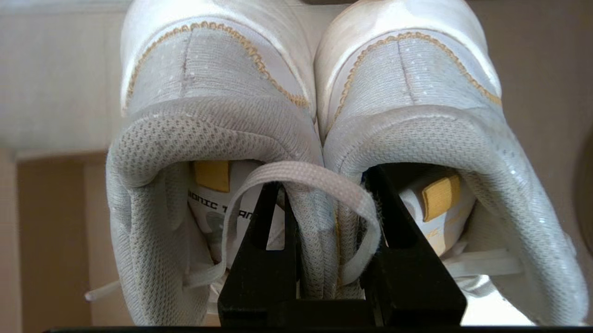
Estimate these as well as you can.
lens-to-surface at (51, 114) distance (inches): 22
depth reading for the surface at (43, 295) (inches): 18
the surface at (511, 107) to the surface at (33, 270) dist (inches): 32
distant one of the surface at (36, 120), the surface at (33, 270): surface at (36, 120)
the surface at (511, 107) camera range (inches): 20
